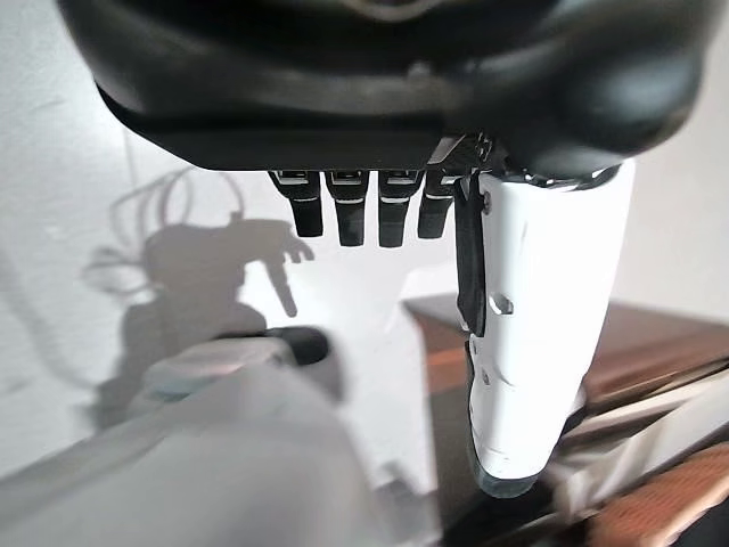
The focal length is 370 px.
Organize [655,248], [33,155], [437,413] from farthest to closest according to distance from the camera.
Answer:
[655,248] > [437,413] > [33,155]

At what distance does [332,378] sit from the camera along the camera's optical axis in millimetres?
528

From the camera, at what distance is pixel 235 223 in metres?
0.498

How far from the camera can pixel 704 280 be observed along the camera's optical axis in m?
0.878

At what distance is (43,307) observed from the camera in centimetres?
41.8

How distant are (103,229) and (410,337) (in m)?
0.431

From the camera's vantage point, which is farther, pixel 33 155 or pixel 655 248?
pixel 655 248

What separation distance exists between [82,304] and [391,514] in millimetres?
493

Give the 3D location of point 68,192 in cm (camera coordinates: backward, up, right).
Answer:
(-43.2, 8.8, -35.7)

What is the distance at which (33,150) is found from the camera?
0.421 m

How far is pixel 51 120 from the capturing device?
0.428 meters

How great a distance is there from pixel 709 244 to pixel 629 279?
313mm

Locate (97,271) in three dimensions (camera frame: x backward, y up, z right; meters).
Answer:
(-0.438, -0.005, -0.328)

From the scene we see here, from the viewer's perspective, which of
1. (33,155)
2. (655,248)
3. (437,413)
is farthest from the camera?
(655,248)

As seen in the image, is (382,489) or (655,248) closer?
(382,489)

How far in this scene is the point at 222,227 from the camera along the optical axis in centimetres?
49.2

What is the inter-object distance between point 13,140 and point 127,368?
0.943ft

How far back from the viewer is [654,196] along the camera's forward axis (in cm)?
83.8

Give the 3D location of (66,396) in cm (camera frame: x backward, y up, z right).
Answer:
(-42.1, -14.7, -35.1)

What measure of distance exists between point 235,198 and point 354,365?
0.286 metres

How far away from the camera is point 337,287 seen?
0.541 metres

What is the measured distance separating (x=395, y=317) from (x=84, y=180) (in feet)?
1.432

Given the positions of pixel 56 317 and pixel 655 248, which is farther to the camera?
pixel 655 248
